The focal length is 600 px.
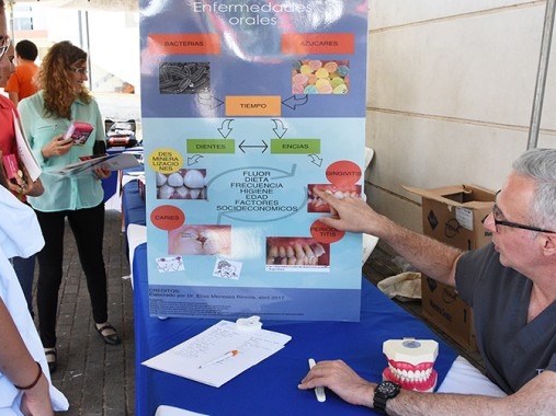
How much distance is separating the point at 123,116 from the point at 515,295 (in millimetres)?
10811

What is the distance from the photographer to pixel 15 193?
2.42 metres

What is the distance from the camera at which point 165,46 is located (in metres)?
1.61

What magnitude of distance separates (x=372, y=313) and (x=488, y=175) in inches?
78.2

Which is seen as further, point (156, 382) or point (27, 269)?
point (27, 269)

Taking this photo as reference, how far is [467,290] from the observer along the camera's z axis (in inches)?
68.7

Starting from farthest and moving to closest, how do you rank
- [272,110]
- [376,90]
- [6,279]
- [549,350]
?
[376,90] → [272,110] → [549,350] → [6,279]

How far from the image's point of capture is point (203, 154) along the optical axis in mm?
1652

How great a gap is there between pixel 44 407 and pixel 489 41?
10.3 feet

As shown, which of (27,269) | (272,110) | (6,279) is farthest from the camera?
(27,269)

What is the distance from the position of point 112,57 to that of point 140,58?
13.2 meters

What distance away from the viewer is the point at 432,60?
416 cm

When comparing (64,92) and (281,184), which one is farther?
(64,92)

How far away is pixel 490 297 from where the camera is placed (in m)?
1.61

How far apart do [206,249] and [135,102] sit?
13.0m

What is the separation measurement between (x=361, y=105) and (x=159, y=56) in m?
0.56

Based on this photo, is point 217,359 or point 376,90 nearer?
point 217,359

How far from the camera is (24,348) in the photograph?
1.08 metres

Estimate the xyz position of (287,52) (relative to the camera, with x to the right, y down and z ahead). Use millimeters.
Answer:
(26, -415, 1606)

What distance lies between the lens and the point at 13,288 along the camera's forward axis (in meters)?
1.08

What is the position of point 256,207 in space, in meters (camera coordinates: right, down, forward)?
(-0.06, 0.00, 1.68)

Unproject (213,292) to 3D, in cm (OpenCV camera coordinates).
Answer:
(-19, 24, 173)

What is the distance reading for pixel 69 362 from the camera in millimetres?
3195
